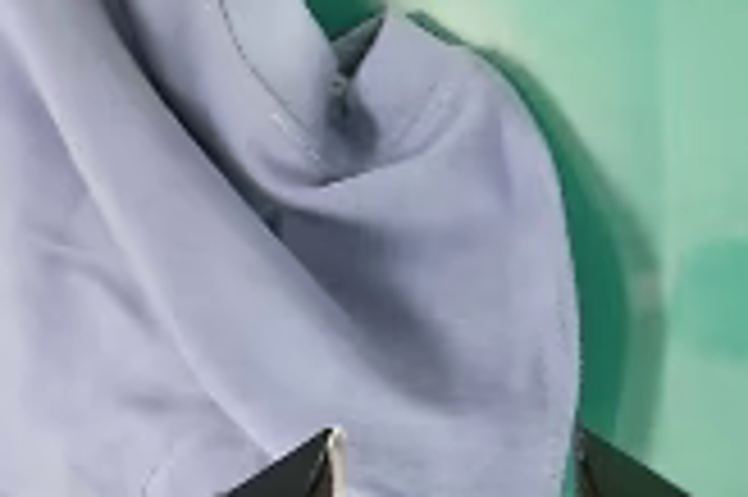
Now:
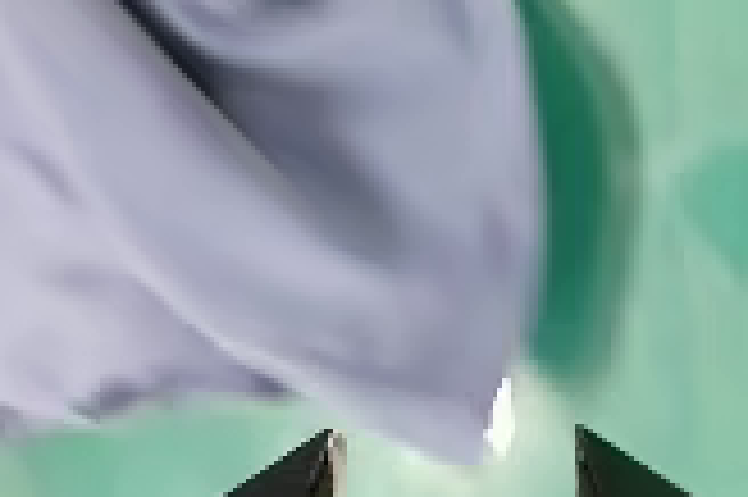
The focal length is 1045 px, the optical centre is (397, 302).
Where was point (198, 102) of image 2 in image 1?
[281, 249]
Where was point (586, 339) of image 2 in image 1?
hidden
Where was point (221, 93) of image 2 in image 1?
[300, 241]
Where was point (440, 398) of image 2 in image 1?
out of view
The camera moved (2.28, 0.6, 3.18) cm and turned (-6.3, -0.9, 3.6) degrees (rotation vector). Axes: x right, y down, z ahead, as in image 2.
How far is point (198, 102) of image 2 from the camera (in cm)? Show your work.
In image 1: (281, 249)
Lens distortion: small
Corrected for the turn = (281, 249) rotated by (6.3, 0.9, -3.6) degrees = (290, 140)
Shift in x = 290 - 198 = 92 px
Pixels from centre = 290 - 397 = -107 px
Depth = (focal length * move right - pixels from centre * move ahead) / shift = (1045 * 2.28 - (-107) * 3.18) / 92 = (2382.6 - (-340.26)) / 92 = 2722.86 / 92 = 29.6 cm
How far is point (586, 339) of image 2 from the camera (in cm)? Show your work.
In image 1: hidden, so can't triangulate
Depth by eye ~ 28.9 cm
